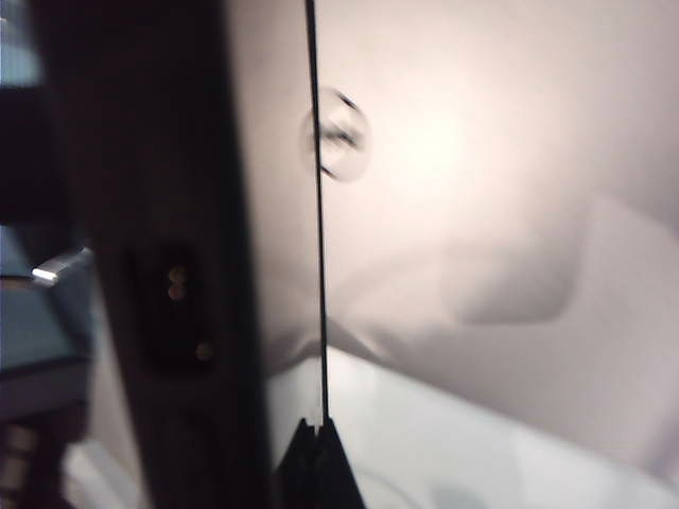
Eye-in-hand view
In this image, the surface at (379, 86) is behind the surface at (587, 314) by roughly 5 centimetres.
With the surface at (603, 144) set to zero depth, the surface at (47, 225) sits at 131 centimetres.
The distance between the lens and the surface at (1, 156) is 130 centimetres.
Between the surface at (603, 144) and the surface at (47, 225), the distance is 164 centimetres.
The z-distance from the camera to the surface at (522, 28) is 18 centimetres.
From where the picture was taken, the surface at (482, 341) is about 21 centimetres away.
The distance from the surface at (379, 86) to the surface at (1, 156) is 144 centimetres.
